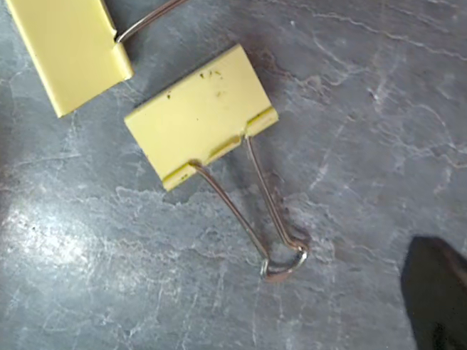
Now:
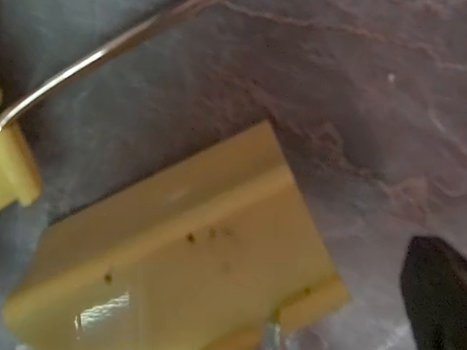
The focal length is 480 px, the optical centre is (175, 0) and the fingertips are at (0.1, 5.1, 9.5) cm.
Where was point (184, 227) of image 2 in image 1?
[199, 71]
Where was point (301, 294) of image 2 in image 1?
[256, 116]
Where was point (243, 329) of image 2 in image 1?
[232, 139]
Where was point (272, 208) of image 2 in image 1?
[238, 68]
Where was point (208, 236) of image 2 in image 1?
[209, 75]
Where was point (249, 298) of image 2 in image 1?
[233, 116]
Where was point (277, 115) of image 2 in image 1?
[240, 43]
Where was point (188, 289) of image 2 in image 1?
[204, 109]
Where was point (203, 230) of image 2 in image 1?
[206, 71]
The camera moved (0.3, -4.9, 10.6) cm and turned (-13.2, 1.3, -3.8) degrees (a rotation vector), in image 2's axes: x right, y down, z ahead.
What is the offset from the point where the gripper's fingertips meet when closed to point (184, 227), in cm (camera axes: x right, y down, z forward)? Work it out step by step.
In image 1: (199, 71)
Lens distortion: small
Corrected for the turn = (199, 71) rotated by (13.2, -1.3, 3.8) degrees = (187, -39)
Disparity in y = -39 - 227 = -266 px
Pixels from centre = -39 - 0 = -39 px
Depth = (focal length * move down - pixels from centre * move ahead) / disparity = (480 * (-4.9) - (-39) * 10.6) / (-266) = (-2352 - (-413.4)) / (-266) = -1938.6 / (-266) = 7.3 cm
Right of the camera ≈ 0.1 cm
Down from the camera ≈ 3.2 cm
Offset = (right, down, depth) - fingertips = (0.1, 3.2, 7.3) - (0.1, 5.1, 9.5) = (0.0, -1.9, -2.2) cm
If I closed now, would that point be between the fingertips? no
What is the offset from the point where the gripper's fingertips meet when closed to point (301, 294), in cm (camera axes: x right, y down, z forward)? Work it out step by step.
In image 1: (256, 116)
Lens distortion: small
Corrected for the turn = (256, 116) rotated by (13.2, -1.3, 3.8) degrees = (239, 8)
Disparity in y = 8 - 294 = -286 px
Pixels from centre = 8 - 0 = 8 px
Depth = (focal length * move down - pixels from centre * move ahead) / disparity = (480 * (-4.9) - 8 * 10.6) / (-286) = (-2352 - 84.8) / (-286) = -2436.8 / (-286) = 8.5 cm
Right of the camera ≈ 2.2 cm
Down from the camera ≈ 4.9 cm
Offset = (right, down, depth) - fingertips = (2.2, 4.9, 8.5) - (0.1, 5.1, 9.5) = (2.1, -0.2, -1.0) cm
If I closed now, would that point be between the fingertips? maybe
